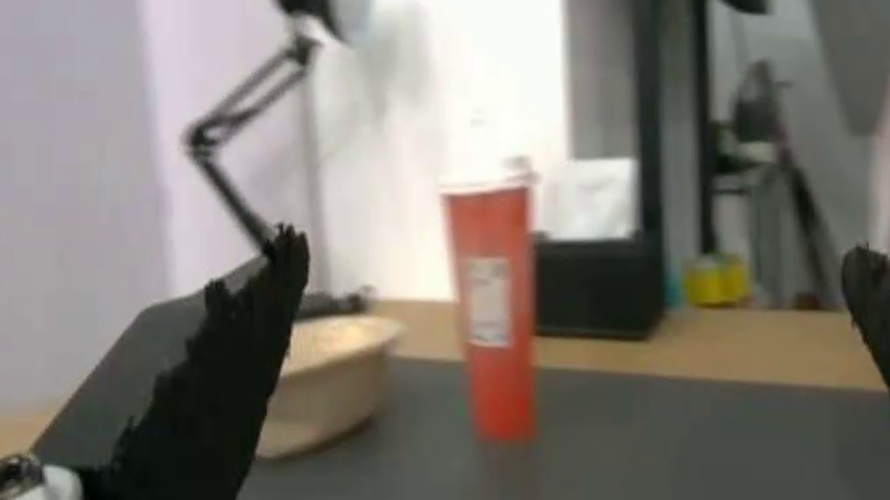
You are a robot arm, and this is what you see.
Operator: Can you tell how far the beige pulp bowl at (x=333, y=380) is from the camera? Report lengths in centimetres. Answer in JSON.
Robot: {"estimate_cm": 57.4}
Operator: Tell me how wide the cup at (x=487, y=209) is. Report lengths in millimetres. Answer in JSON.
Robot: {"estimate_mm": 66}
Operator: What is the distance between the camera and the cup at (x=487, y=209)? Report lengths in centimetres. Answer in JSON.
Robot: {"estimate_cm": 54.0}
